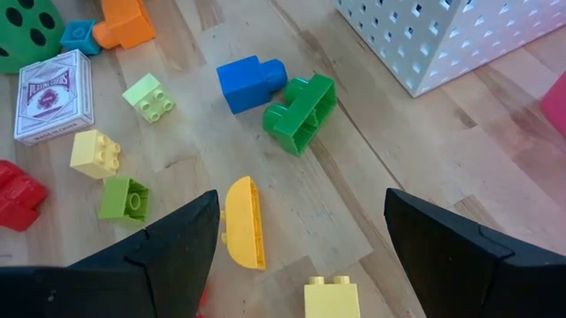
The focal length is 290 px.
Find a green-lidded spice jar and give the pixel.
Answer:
There isn't a green-lidded spice jar in this view.
Locate a green brick with one point.
Answer:
302,112
If I'm looking through this camera, how far away is the blue brick near 248,83?
Answer:
247 millimeters
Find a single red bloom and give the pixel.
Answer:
I can't spot any single red bloom.
